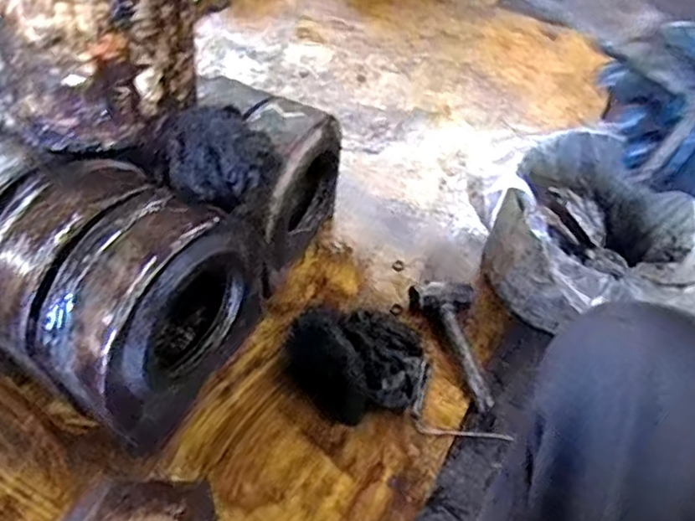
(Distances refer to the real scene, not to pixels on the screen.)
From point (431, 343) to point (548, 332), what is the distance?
200 mm

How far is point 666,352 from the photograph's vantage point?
436mm

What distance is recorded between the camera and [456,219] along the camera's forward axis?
1159mm

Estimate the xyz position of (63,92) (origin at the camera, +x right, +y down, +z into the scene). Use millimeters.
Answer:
(-335, -198, 740)

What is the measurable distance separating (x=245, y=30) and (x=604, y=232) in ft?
3.116

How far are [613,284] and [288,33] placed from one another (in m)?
1.033

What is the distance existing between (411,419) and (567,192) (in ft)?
1.572

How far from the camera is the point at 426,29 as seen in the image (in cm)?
159.5

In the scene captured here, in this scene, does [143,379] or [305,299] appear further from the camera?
[305,299]

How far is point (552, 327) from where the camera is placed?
39.23 inches

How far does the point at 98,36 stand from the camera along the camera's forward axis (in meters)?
0.706

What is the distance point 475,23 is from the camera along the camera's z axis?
5.234 ft

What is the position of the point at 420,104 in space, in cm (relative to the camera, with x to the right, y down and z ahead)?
(16.2, -34.5, 138.9)

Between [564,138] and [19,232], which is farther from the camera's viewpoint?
[564,138]

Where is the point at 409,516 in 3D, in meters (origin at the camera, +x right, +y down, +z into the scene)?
(0.079, 0.328, 0.806)

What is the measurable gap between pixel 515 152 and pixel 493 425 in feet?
1.421

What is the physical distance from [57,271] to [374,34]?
1089 mm

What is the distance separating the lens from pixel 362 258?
1.093m

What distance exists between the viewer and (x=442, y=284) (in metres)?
1.006

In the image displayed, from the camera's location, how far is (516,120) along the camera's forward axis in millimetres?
1368

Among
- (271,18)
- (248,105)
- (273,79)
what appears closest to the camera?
(248,105)

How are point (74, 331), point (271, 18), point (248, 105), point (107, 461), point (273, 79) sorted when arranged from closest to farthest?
1. point (74, 331)
2. point (107, 461)
3. point (248, 105)
4. point (273, 79)
5. point (271, 18)

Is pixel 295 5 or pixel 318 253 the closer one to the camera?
pixel 318 253
